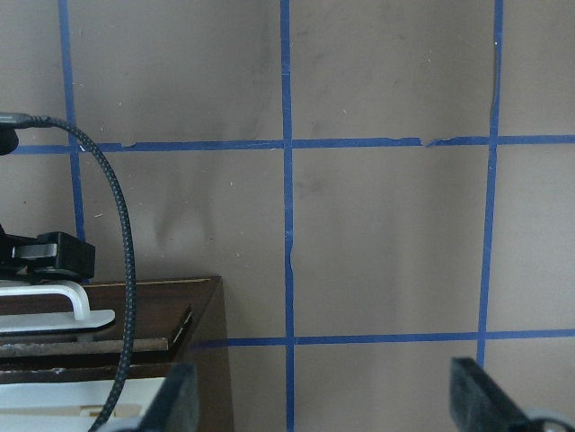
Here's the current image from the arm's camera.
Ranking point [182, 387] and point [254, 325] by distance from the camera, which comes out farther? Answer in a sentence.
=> Of the two, point [182, 387] and point [254, 325], the farther is point [254, 325].
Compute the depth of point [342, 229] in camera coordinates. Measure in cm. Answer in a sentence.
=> Point [342, 229] lies at roughly 49.6 cm from the camera.
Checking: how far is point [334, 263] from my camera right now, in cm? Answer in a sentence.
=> Point [334, 263] lies at roughly 50.3 cm from the camera.
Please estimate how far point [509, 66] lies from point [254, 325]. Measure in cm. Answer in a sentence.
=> The distance of point [509, 66] from point [254, 325] is about 42.3 cm.
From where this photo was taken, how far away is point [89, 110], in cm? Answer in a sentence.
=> The camera sees point [89, 110] at a depth of 47.0 cm.
